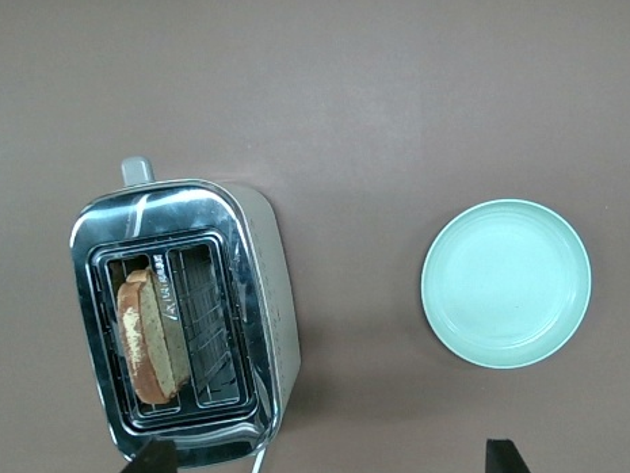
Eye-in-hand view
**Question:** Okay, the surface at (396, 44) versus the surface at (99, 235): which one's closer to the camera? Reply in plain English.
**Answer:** Measured from the camera, the closer of the surface at (396, 44) and the surface at (99, 235) is the surface at (99, 235).

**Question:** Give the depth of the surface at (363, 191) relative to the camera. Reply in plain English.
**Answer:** From the lens, the surface at (363, 191) is about 61.2 cm away.

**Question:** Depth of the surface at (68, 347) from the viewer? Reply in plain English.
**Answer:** Along the camera's viewing axis, the surface at (68, 347) is 65.5 cm out.

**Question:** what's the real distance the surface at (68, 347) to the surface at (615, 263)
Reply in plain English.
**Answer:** The estimated distance from the surface at (615, 263) to the surface at (68, 347) is 66.5 cm.

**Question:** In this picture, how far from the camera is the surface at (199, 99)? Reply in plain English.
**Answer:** Looking through the camera, the surface at (199, 99) is about 62.0 cm away.

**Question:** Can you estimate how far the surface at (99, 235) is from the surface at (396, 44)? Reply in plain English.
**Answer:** The surface at (396, 44) and the surface at (99, 235) are 37.6 cm apart.

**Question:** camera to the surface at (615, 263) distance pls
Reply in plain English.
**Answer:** Along the camera's viewing axis, the surface at (615, 263) is 59.4 cm out.

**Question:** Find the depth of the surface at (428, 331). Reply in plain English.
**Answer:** The surface at (428, 331) has a depth from the camera of 61.9 cm.

